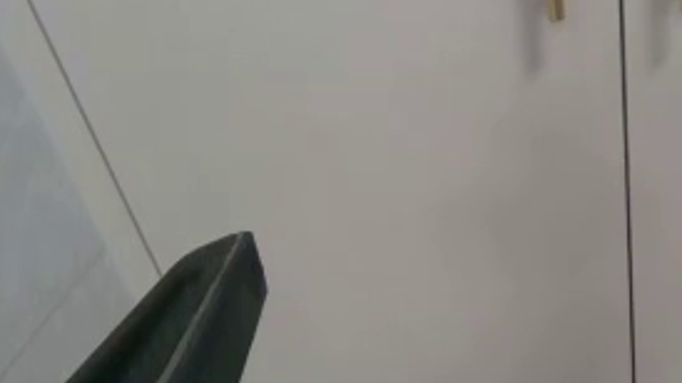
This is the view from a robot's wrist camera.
**Question:** How far does the camera sit from the spot at x=60, y=185 (centimetres)? Return JSON.
**Answer:** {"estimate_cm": 69.0}

**Question:** The spot at x=611, y=207 is less than 90 cm from camera, true? Return JSON.
**Answer:** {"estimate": true}

**Question:** Say the depth of the spot at x=289, y=23. Report lengths in centimetres. Return JSON.
**Answer:** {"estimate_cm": 58.6}

**Question:** How far is the spot at x=21, y=302 from me, looking through this camera (centimetres)? Return JSON.
**Answer:** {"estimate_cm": 64.0}

**Question:** Distance of the spot at x=591, y=364 from the lens (centimetres)? Return JSON.
**Answer:** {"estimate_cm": 70.0}

**Question:** Check whether the distance from the camera to the spot at x=88, y=217 is below 100 cm. Return JSON.
**Answer:** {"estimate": true}

